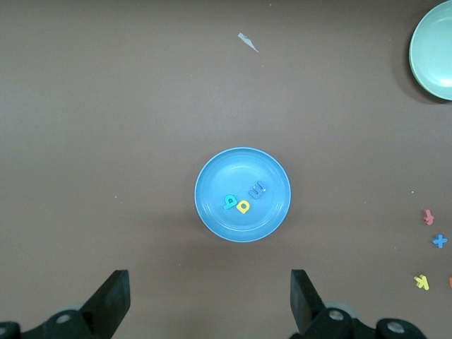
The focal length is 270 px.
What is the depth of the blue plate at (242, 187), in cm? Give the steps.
Actual size ≈ 19.7 cm
Edges: (194, 194), (290, 194)
Apparent size = 290 − 194 = 96 px
Depth = focal length × actual size ÷ apparent size = 270 × 19.7 ÷ 96 = 55.4 cm
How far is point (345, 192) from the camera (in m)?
0.59
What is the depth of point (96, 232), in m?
0.59
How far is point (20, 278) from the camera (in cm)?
59.4
